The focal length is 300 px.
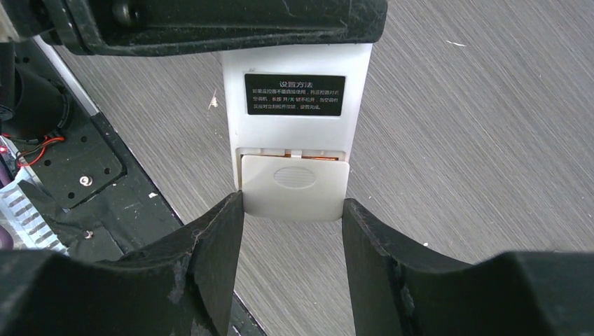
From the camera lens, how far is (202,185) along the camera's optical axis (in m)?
0.315

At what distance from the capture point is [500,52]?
0.366 metres

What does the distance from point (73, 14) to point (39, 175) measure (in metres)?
0.304

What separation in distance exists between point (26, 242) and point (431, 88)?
45.5 cm

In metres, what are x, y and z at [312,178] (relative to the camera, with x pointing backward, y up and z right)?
(-0.135, -0.004, 0.006)

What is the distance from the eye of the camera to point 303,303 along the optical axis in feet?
1.024

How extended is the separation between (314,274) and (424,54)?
28.1cm

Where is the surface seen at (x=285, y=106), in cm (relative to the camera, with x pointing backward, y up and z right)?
(-11.5, 2.4, -0.5)

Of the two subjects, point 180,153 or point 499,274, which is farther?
point 180,153

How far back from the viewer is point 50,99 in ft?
0.902

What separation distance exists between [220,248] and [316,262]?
23.0cm

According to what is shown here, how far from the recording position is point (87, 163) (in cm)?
29.9

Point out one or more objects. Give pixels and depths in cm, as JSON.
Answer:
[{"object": "remote control", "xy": [294, 134], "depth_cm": 12.3}, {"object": "black label", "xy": [294, 94], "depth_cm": 11.2}, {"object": "battery cover", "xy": [294, 185], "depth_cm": 13.7}]

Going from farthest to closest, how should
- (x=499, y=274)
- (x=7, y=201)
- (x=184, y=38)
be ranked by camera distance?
(x=7, y=201) > (x=184, y=38) > (x=499, y=274)

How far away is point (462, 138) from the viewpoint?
34.9 cm

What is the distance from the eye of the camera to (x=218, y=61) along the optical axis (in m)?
0.331

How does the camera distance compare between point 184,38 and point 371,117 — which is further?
point 371,117

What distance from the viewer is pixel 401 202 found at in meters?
0.334
